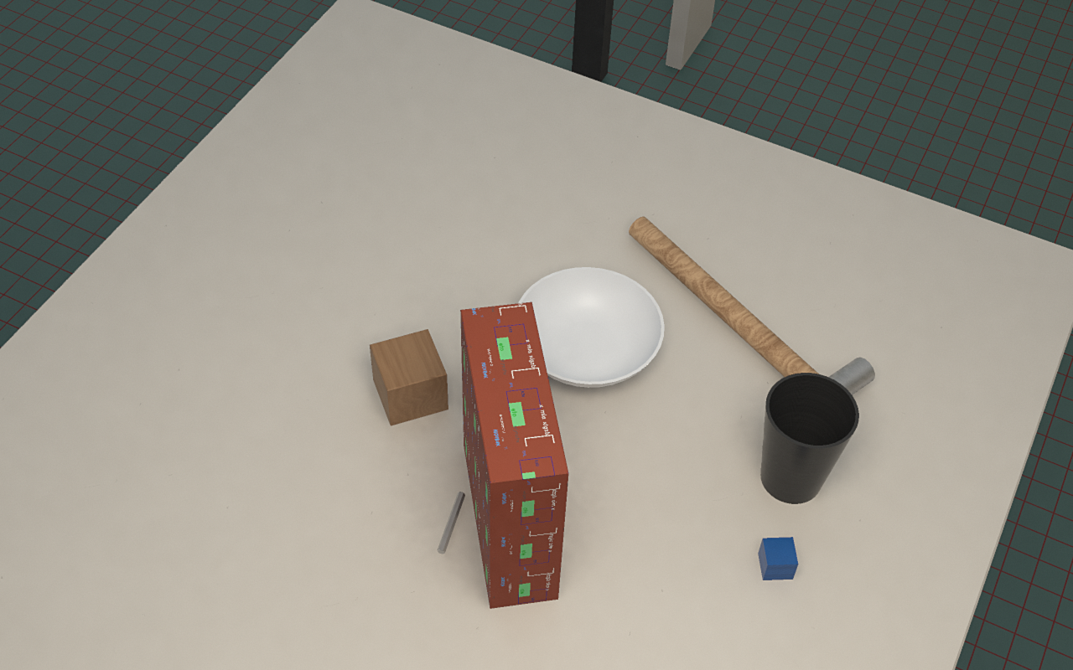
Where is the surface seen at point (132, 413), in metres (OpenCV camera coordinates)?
(-0.382, 0.074, 1.319)

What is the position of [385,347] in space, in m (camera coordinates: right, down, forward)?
(-0.141, 0.011, 1.304)

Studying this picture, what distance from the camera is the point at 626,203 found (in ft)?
4.948

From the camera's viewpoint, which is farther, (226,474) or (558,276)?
(558,276)

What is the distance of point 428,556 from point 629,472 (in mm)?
203

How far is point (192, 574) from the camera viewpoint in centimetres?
121.4

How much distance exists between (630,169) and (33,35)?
1.842 m

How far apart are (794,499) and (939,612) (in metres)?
0.158

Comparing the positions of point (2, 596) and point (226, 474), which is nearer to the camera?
point (2, 596)

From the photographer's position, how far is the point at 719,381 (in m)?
1.362

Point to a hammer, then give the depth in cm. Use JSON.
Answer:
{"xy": [738, 312], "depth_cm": 138.4}

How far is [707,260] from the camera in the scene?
1461 millimetres

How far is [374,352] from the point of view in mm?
1300

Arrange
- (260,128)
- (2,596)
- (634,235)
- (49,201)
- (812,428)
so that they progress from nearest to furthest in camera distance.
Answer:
(2,596) → (812,428) → (634,235) → (260,128) → (49,201)

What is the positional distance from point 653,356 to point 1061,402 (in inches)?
51.91

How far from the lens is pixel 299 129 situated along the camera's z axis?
5.141 feet

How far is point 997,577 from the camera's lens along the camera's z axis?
2.169m

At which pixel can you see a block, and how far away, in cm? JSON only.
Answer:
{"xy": [778, 559], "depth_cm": 120.9}

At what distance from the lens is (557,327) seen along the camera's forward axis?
1.393m
